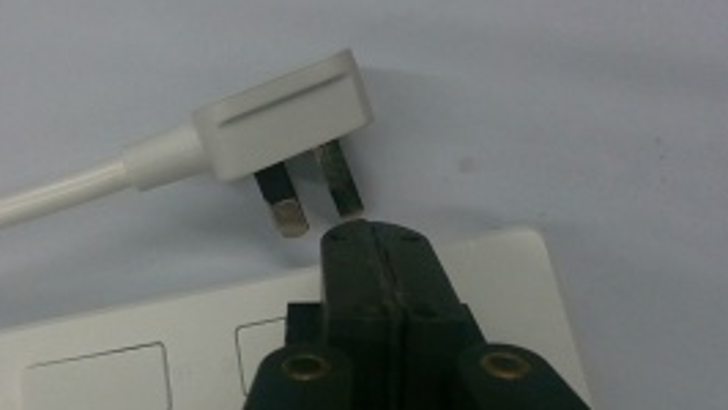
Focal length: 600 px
(1) What's the depth to the spot at pixel <472, 20>? Report lengths in centimetres. Reply in plain English.
Solution: The photo places the spot at pixel <472, 20> at a depth of 16.2 cm.
(2) Distance of the spot at pixel <340, 75> from the lens? Report lengths in centimetres. Reply in plain English.
Solution: The camera sees the spot at pixel <340, 75> at a depth of 11.9 cm.
(3) Next: the spot at pixel <187, 386> or the spot at pixel <666, 373>, which is closer to the camera? Reply in plain English.
Solution: When the spot at pixel <187, 386> and the spot at pixel <666, 373> are compared by distance to the camera, the closer is the spot at pixel <187, 386>.
(4) What's the spatial distance between the spot at pixel <636, 397> and the spot at pixel <660, 72>? Report lengths in centimetres. Reply in plain English.
Solution: The distance separating the spot at pixel <636, 397> and the spot at pixel <660, 72> is roughly 8.0 cm.
